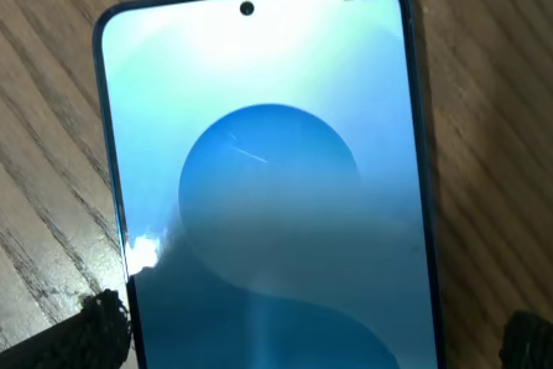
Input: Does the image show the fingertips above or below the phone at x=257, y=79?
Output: below
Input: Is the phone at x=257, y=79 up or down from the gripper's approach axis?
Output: up
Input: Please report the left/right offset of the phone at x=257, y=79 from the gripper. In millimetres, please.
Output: left 13
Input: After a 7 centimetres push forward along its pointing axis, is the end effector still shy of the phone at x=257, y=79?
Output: no
